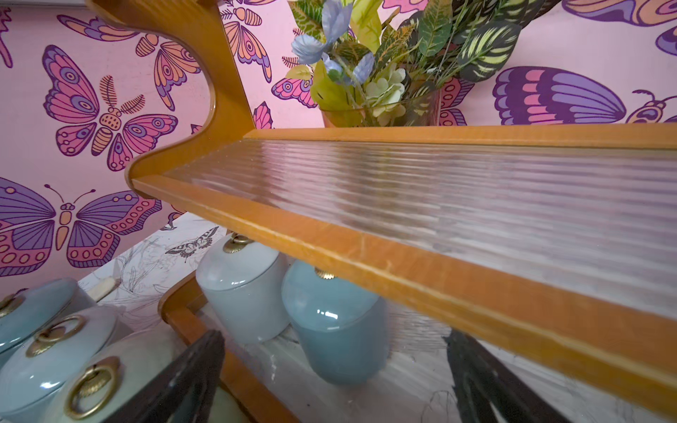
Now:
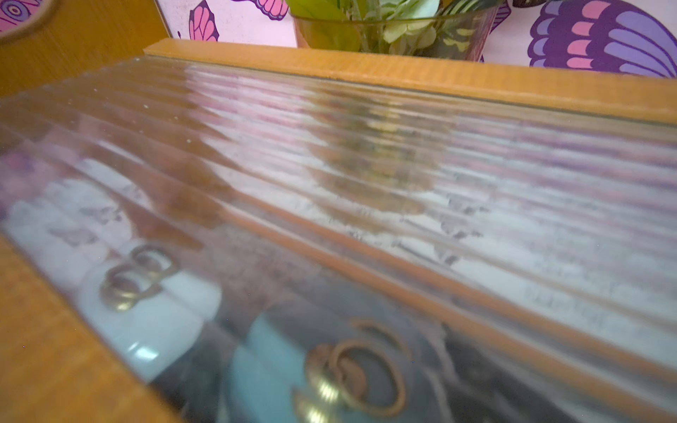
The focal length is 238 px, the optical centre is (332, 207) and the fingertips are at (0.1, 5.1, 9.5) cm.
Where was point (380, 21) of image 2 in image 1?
[369, 107]
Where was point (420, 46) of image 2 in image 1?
[397, 116]
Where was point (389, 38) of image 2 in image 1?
[376, 114]
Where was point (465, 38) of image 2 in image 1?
[425, 108]
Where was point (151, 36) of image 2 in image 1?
[246, 129]
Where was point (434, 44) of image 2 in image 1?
[405, 114]
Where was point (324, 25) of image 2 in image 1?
[339, 112]
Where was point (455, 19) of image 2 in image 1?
[417, 99]
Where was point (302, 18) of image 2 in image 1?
[326, 110]
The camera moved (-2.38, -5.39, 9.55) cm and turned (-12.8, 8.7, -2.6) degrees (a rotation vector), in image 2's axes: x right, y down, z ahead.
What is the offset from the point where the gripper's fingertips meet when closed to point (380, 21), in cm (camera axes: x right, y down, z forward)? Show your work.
Same point in image 1: (369, 107)
Lens distortion: small
With the camera's turn undone = (369, 107) rotated by (12.8, -8.7, 2.6) degrees = (341, 40)
Parallax in x = 341 − 380 = -39 px
Pixels from centre = 341 − 332 = 9 px
Depth = (focal length × move right − pixels from centre × move ahead) ÷ parallax = (238 × (-2.38) − 9 × 9.55) ÷ (-39) = (-566.44 − 85.95) ÷ (-39) = -652.39 ÷ (-39) = 16.7 cm
Right of the camera ≈ 3.4 cm
Down from the camera ≈ -12.2 cm
From the fingertips = (right, down, depth) − fingertips = (3.4, -12.2, 16.7) − (0.1, 5.1, 9.5) = (3.3, -17.3, 7.2) cm
Between the fingers? no
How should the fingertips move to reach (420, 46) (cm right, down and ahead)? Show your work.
Same point in image 1: (397, 116)
Lens distortion: small
With the camera's turn undone = (397, 116) rotated by (12.8, -8.7, 2.6) degrees = (370, 55)
Parallax in x = 370 − 420 = -50 px
Pixels from centre = 370 − 332 = 38 px
Depth = (focal length × move right − pixels from centre × move ahead) ÷ parallax = (238 × (-2.38) − 38 × 9.55) ÷ (-50) = (-566.44 − 362.9) ÷ (-50) = -929.34 ÷ (-50) = 18.6 cm
Right of the camera ≈ 6.9 cm
Down from the camera ≈ -11.8 cm
From the fingertips = (right, down, depth) − fingertips = (6.9, -11.8, 18.6) − (0.1, 5.1, 9.5) = (6.8, -16.9, 9.1) cm
Between the fingers? no
